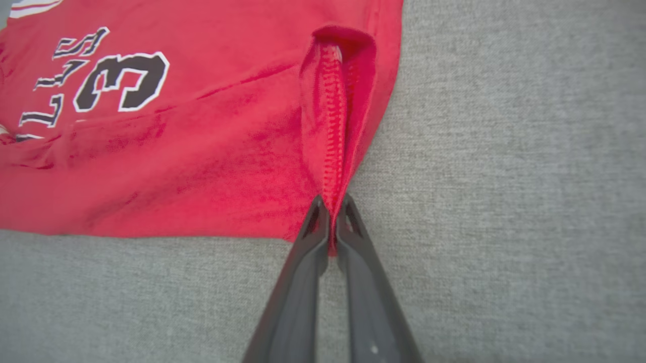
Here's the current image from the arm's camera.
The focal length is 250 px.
> Depth check: which is nearer the camera, pixel (x=336, y=320) or pixel (x=59, y=192)?
That would be pixel (x=336, y=320).
> Range to pixel (x=598, y=238)?
7.9 cm from the camera.
> From where this photo was taken, how far away is pixel (x=215, y=348)?
It's about 10.7 cm away.
> How much is the distance from pixel (x=598, y=238) to pixel (x=318, y=76)?
approx 11.6 cm
